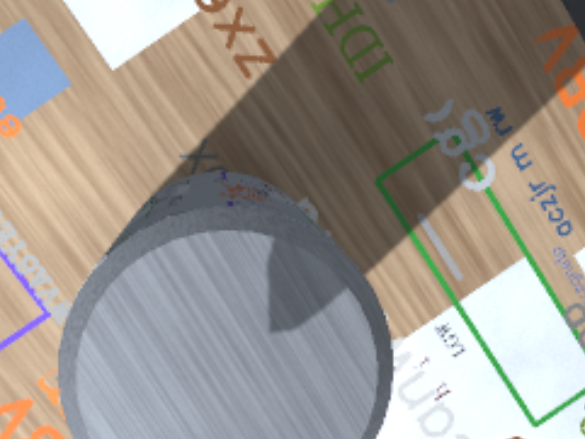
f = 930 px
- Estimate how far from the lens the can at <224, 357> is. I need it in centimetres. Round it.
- It's roughly 18 cm from the lens.
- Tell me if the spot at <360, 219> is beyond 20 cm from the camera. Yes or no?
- yes
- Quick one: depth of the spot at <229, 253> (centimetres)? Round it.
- I'd estimate 18 cm.
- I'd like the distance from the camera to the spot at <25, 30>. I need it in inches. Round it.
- Its depth is about 11 in.
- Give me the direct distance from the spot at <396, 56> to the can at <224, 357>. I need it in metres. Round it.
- roughly 0.15 m
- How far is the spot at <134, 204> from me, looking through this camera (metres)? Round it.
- The depth is 0.29 m.
